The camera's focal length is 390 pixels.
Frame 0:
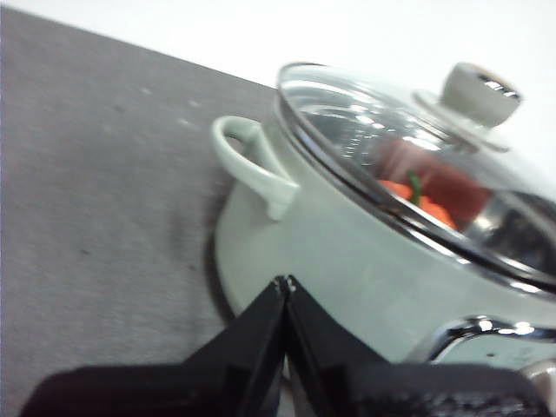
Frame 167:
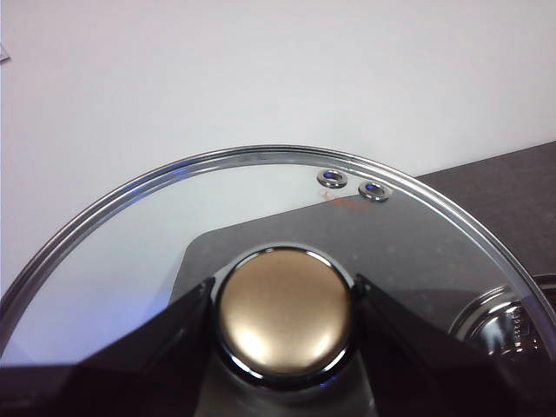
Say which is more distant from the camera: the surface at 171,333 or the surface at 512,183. I'd go with the surface at 512,183.
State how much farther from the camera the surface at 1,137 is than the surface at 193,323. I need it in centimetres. Estimated 60.5 centimeters.
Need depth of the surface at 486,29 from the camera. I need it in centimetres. About 70.5 centimeters.
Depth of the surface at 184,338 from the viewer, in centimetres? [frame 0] Approximately 25.0 centimeters.
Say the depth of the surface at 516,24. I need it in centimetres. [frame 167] Roughly 70.0 centimeters from the viewpoint.
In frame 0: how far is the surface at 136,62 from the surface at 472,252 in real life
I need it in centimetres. Around 58.4 centimeters, point to point.
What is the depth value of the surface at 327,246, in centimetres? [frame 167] Estimated at 17.6 centimeters.
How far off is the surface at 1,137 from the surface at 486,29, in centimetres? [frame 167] ~88.6 centimeters
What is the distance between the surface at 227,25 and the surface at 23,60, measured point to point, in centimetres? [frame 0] 35.0 centimeters
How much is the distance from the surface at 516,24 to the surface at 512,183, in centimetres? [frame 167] ~28.5 centimeters
